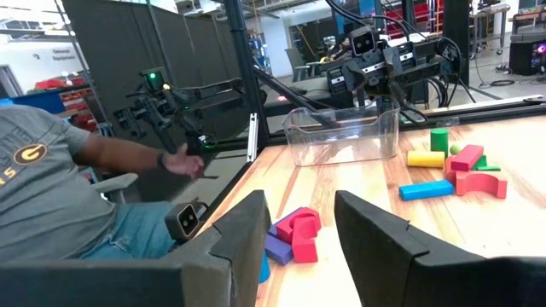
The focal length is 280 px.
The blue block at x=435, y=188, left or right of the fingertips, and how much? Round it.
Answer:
Right: 23 centimeters.
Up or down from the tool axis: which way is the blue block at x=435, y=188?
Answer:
Down.
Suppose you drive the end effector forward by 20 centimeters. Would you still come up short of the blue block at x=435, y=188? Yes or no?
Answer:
Yes.
